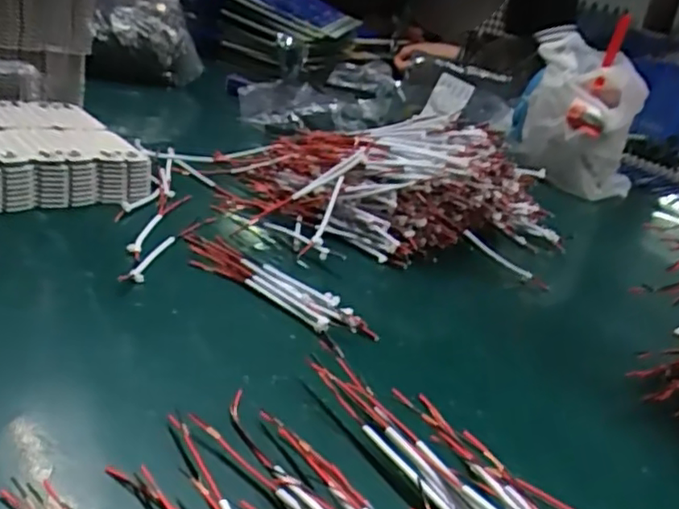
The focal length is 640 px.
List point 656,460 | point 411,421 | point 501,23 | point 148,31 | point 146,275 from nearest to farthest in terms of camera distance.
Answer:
point 411,421, point 656,460, point 146,275, point 148,31, point 501,23

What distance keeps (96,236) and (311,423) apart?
24.7 centimetres

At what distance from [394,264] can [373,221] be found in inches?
1.66

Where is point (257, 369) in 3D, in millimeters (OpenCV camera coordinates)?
(-49, 68, 377)

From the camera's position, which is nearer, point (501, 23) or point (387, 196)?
point (387, 196)

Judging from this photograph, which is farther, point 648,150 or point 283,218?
point 648,150

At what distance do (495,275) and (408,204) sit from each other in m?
0.132

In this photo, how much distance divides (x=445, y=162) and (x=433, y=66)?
33.6cm

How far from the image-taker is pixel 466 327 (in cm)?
65.3

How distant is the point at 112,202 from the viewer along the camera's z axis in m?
0.542

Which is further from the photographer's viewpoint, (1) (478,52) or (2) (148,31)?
(1) (478,52)

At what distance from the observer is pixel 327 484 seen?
290 millimetres

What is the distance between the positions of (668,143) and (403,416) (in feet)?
2.939

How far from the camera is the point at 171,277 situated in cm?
45.4

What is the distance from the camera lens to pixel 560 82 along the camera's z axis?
79.6cm

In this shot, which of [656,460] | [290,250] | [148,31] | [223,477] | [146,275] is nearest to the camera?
[223,477]

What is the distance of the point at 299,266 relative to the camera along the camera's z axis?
526 millimetres

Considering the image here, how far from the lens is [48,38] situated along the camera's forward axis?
62.0 centimetres

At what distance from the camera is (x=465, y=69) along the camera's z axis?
804 mm

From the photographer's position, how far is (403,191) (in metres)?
0.549

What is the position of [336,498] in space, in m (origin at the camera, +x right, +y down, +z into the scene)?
(-0.001, 0.108, 0.282)

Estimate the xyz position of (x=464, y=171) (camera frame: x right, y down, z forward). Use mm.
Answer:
(109, -72, 555)

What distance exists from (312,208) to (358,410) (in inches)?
10.58
